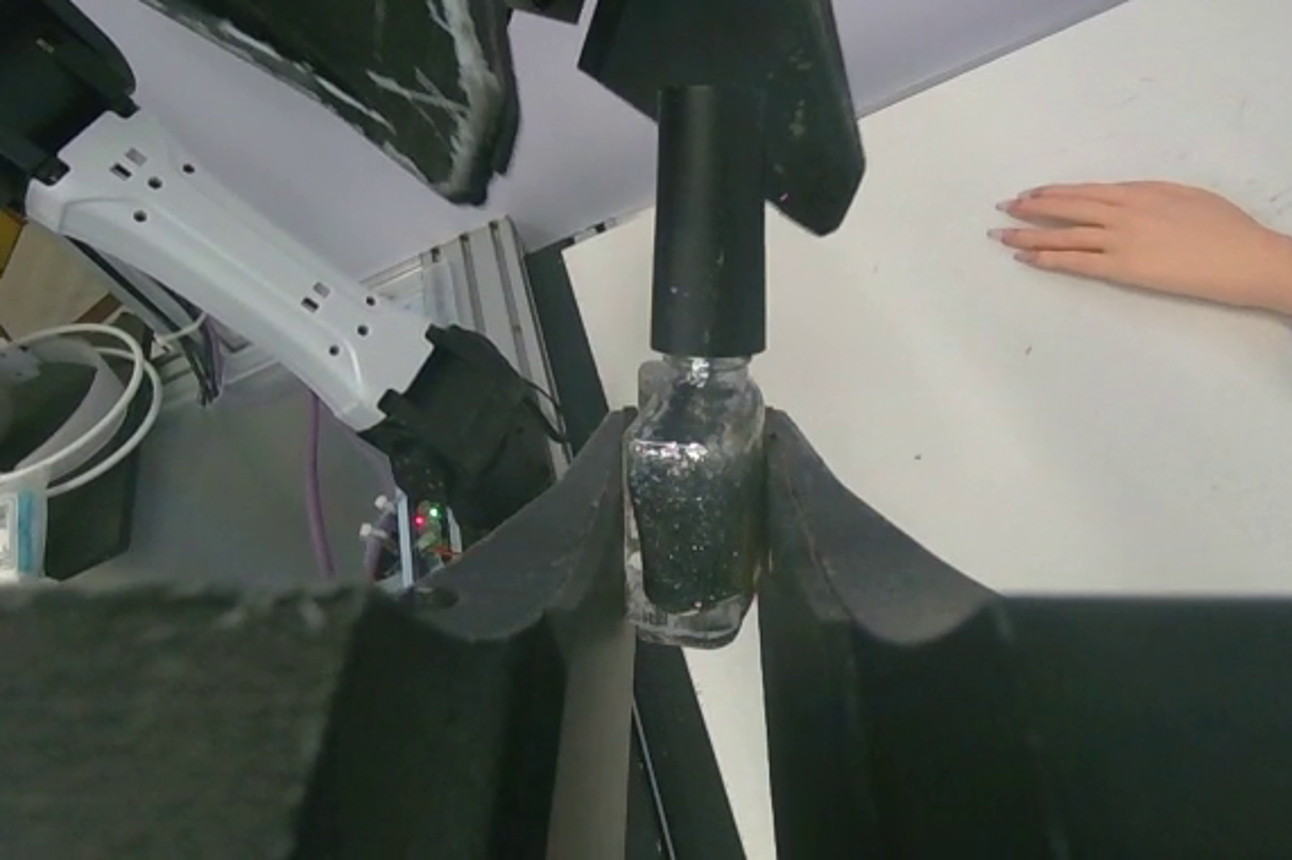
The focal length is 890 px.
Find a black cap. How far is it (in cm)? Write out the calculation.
Pixel: (709, 293)
Edge pixels: (708, 87), (708, 356)
Size in pixels = 356 − 87 = 269 px
Real size ≈ 3.4 cm
Distance = focal length × real size / size in pixels = 890 × 3.4 / 269 = 11.2 cm
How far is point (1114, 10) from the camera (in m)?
0.771
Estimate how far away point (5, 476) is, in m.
0.649
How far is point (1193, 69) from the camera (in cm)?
69.2
